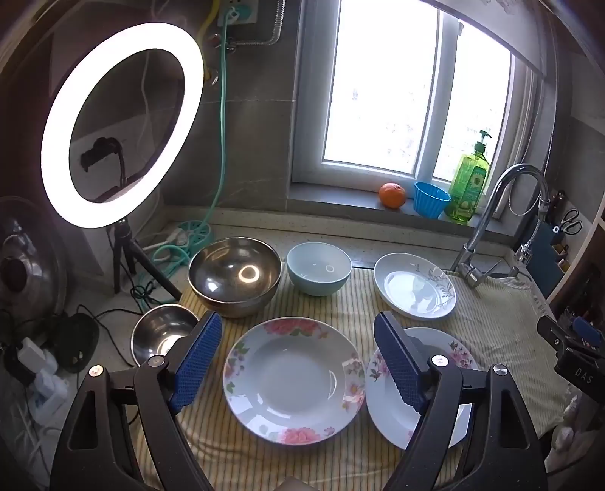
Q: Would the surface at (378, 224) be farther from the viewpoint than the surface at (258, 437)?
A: yep
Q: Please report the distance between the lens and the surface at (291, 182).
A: 64.0 centimetres
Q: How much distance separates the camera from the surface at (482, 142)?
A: 43.7 centimetres
